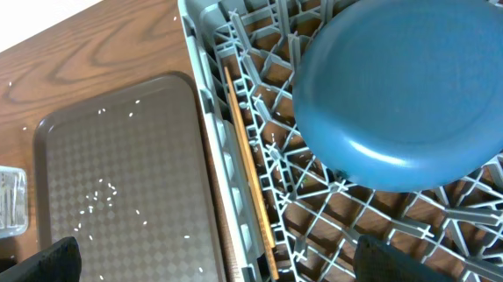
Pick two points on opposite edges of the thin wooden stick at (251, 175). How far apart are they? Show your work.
True size ≈ 27.5 cm
Opposite edges: (225, 66), (277, 278)
Size in the image = √((277 - 225)² + (278 - 66)²) = 218 px
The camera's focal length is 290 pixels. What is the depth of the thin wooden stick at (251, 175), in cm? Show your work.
Distance = focal length · true size / size in the image = 290 · 27.5 / 218 = 36.6 cm
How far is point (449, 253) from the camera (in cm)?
30.3
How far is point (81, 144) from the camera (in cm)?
46.6
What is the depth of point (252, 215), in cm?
33.1
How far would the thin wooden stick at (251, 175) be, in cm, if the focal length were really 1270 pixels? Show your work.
Distance = focal length · true size / size in the image = 1270 · 27.5 / 218 = 160.2 cm
